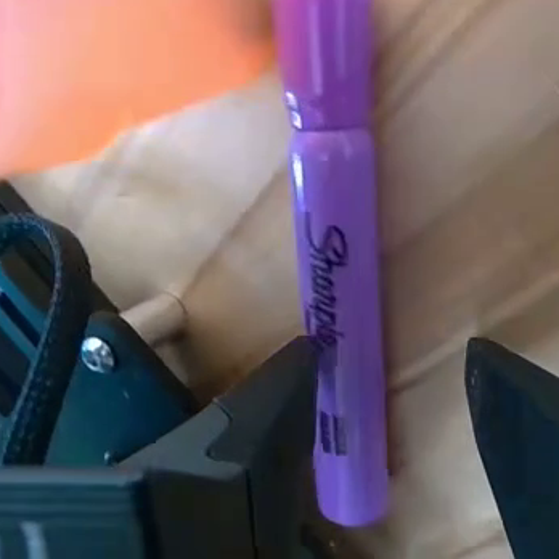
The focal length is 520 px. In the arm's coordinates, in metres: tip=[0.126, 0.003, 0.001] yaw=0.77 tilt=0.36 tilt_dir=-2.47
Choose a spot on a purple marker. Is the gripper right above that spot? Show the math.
Purple marker: pixel (352, 455)
Spot straight below the gripper: (414, 344)
Gap right in the image: about -0.010 m
Gap up in the image: about -0.023 m
Image right, in the arm's axes = (cos(yaw), sin(yaw)) = (cos(0.77), sin(0.77)) = (0.718, 0.696)
Image up, in the arm's axes = (-sin(yaw), cos(yaw)) = (-0.696, 0.718)
Move = gap right * image right + gap up * image up = -0.010 * (0.718, 0.696) + (-0.023) * (-0.696, 0.718) = (0.009, -0.023) m
Goal = tip + move = (0.126, 0.003) + (0.009, -0.023) = (0.135, -0.020) m
Length of the move = sqrt(0.009^2 + (-0.023)^2) = 0.025 m
Lined up (within 0.02 m)? 0.025 >= 0.02, so no
